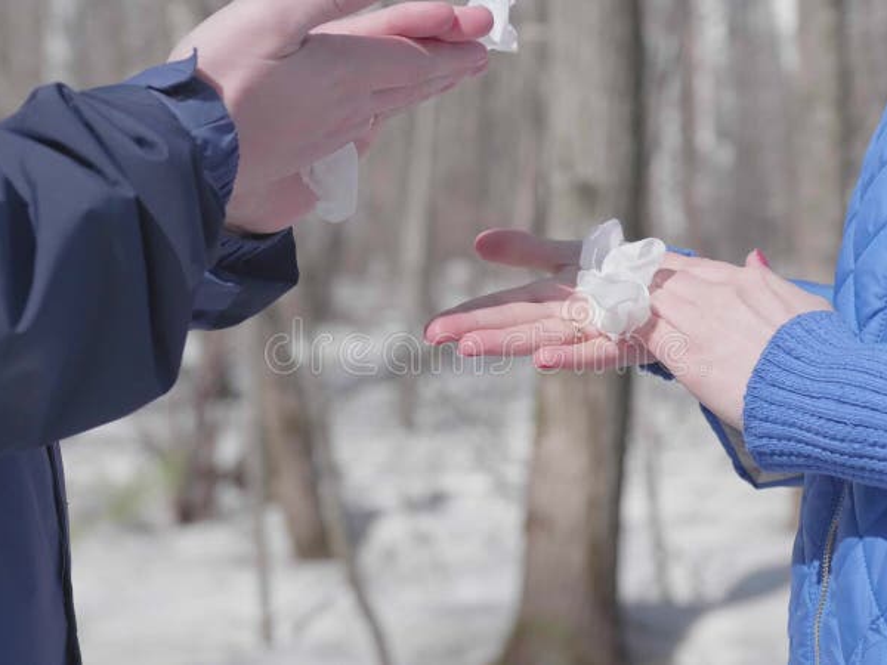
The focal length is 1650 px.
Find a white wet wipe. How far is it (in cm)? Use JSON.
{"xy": [618, 278], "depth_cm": 79.6}
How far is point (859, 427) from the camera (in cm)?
69.5
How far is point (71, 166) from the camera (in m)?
0.607
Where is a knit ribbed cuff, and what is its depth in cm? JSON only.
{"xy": [828, 402], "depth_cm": 70.5}
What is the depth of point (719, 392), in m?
0.747
